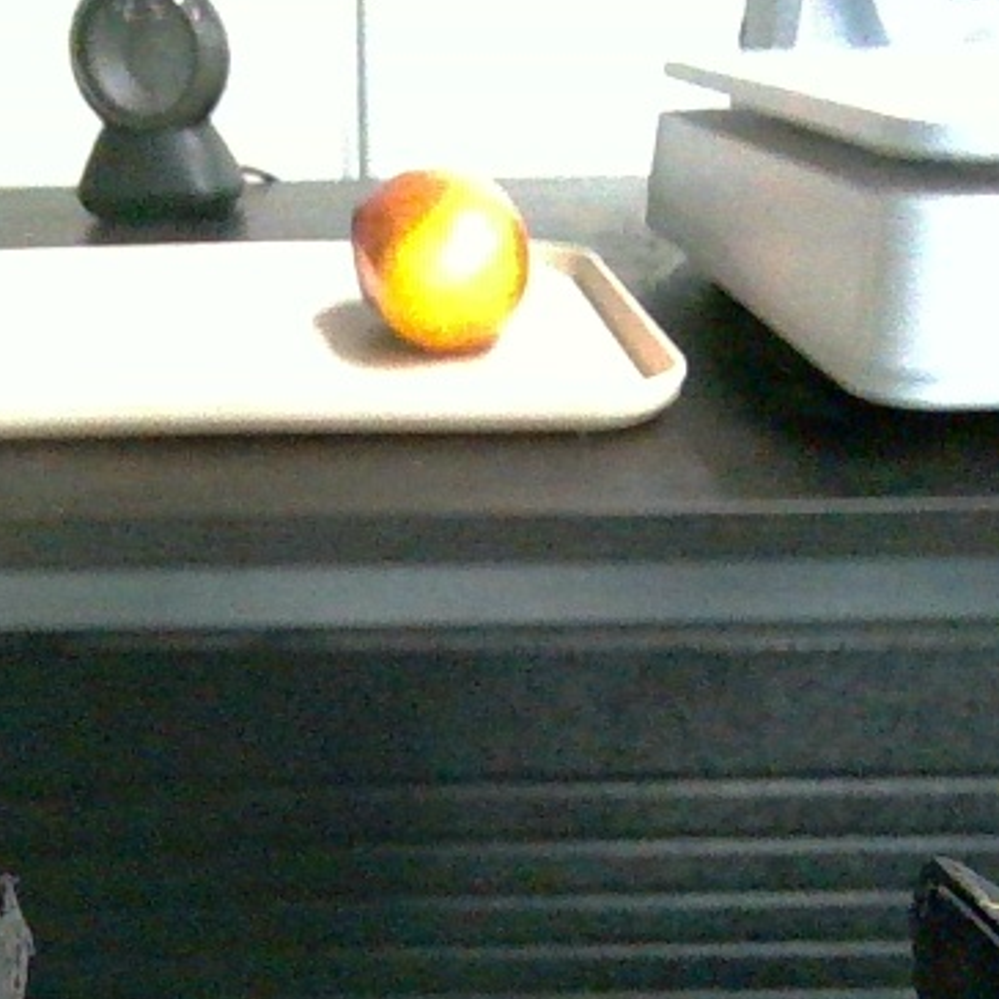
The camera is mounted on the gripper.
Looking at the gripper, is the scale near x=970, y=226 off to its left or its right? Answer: Right
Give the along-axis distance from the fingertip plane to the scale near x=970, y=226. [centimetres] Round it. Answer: About 20 centimetres
